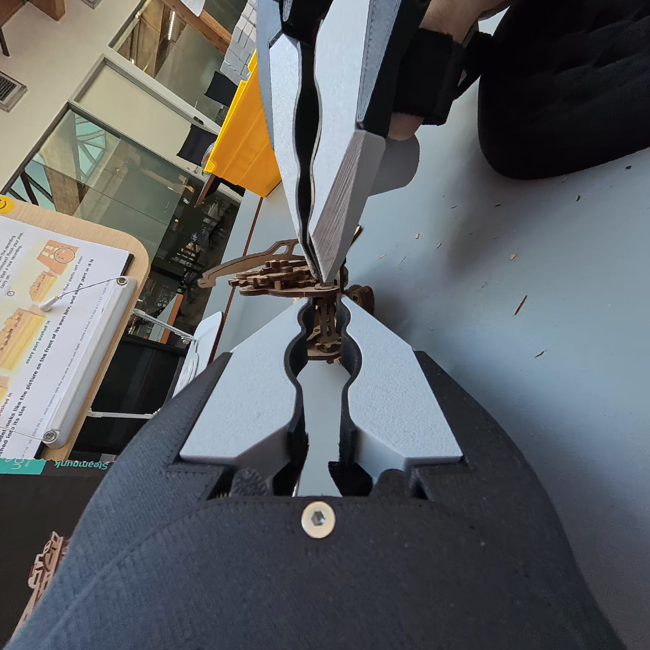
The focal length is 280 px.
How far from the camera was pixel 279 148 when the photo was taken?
0.132m

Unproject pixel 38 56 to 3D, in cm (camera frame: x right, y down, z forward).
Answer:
(-342.4, -320.1, 338.1)

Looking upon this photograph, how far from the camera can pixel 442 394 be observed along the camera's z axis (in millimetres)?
79

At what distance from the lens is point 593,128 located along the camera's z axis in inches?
3.86

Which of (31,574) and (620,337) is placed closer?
(620,337)

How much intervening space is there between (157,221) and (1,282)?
4378mm

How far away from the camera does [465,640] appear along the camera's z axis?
38 mm

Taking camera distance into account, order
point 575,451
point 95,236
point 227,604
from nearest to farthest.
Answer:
point 227,604, point 575,451, point 95,236

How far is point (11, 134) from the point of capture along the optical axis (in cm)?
312.9

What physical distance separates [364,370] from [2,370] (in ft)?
1.467

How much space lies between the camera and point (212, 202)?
4.665m

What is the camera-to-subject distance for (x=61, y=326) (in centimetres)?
34.8

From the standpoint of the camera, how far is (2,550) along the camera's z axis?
8.91 inches

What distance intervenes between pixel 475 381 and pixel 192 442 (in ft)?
0.340

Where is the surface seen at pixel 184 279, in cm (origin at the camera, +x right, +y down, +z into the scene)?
(-229.7, -74.2, 463.1)

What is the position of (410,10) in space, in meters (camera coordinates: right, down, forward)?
(0.024, -0.088, 0.079)

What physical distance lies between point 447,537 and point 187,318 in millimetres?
5435

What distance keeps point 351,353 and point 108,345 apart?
1.262ft

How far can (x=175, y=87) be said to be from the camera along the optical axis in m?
4.430

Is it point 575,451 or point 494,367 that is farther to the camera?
point 494,367

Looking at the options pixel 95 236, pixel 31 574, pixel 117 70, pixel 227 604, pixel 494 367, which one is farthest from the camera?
pixel 117 70

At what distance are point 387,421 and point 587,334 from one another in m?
0.075

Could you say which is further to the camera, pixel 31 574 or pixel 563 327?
pixel 31 574
